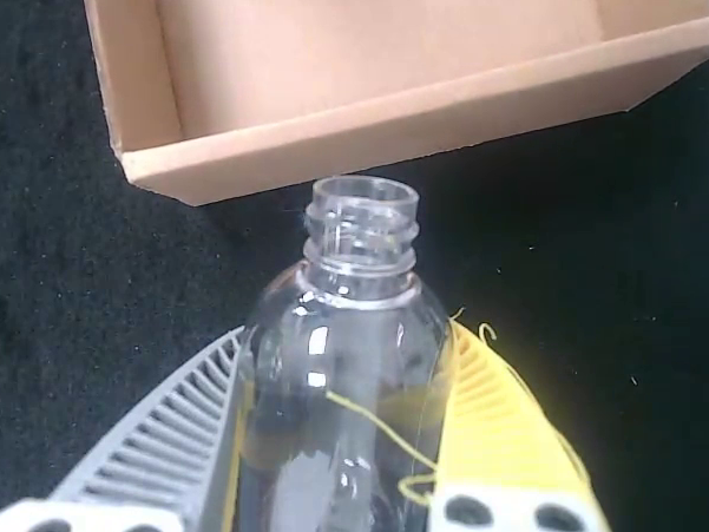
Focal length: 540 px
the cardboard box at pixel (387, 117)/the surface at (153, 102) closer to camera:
The cardboard box at pixel (387, 117).
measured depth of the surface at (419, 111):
13.9 cm.
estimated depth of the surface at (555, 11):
19.3 cm.
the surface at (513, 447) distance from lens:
9.1 cm.
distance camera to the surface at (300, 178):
18.7 cm.
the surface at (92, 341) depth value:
19.4 cm.
